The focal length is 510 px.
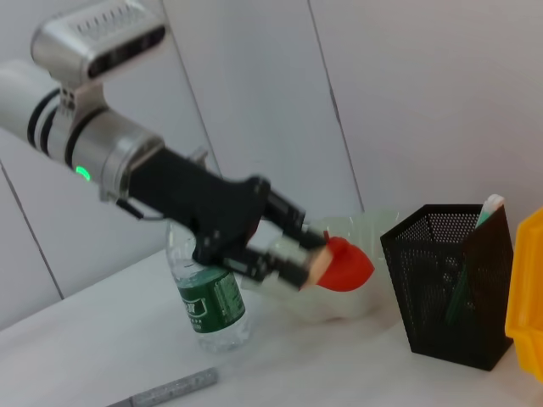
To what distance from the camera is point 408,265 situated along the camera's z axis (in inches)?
15.98

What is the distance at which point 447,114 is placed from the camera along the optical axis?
573mm

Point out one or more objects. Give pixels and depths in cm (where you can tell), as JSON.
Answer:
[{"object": "orange", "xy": [349, 265], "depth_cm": 53.5}, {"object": "clear fruit plate", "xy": [372, 234]}, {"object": "small beige eraser", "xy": [319, 265]}]

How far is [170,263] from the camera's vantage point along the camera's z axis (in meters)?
0.528

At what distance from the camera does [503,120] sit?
0.524 meters

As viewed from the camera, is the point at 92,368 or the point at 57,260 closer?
the point at 92,368

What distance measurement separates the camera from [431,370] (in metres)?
0.416

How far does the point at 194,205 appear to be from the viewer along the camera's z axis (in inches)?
15.25

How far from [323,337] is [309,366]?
0.045 meters

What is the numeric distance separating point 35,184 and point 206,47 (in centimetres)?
37.3

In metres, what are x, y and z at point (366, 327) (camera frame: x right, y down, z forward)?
(0.088, 0.121, 0.504)

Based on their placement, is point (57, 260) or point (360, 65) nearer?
point (360, 65)

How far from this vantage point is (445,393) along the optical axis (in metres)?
0.387

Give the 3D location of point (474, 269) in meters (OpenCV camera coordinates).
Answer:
(0.144, 0.047, 0.378)

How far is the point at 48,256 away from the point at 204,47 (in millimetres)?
451

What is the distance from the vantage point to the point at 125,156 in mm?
390

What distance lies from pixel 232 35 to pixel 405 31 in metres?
0.348

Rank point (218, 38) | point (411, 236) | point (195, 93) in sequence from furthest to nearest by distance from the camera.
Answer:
1. point (195, 93)
2. point (218, 38)
3. point (411, 236)
